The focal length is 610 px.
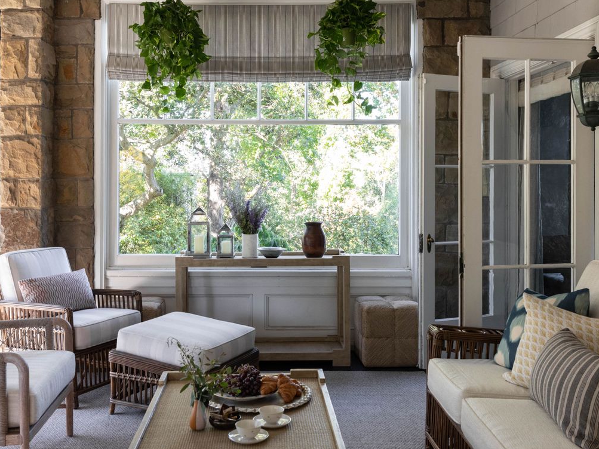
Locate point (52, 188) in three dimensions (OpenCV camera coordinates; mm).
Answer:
(-1885, -272, 4706)

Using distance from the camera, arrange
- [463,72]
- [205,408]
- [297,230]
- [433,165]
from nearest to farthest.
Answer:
[205,408] → [463,72] → [433,165] → [297,230]

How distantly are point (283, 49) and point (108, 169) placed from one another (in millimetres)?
1660

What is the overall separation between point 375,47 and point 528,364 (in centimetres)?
296

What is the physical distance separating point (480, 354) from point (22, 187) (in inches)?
132

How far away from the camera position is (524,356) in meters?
2.54

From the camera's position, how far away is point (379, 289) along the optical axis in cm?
486

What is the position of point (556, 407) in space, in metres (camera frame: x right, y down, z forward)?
(0.89, 0.63, 2.12)

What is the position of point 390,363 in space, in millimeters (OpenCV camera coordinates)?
(655, 999, 4398)

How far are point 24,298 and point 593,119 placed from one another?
11.0 feet

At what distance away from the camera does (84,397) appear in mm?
3860

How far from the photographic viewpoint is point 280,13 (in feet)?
15.6

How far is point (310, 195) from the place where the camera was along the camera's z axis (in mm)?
4959

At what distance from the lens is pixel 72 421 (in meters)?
3.23

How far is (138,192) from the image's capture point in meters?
4.92

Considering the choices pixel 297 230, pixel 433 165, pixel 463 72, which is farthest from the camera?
pixel 297 230

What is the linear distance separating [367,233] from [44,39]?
2.84 meters

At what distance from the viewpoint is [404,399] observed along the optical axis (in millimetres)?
3787

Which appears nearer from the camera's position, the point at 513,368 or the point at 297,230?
the point at 513,368

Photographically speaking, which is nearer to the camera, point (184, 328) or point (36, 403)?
point (36, 403)

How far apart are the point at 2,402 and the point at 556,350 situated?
7.14 ft

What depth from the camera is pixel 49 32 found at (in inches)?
181

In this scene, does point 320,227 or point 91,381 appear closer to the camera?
point 91,381
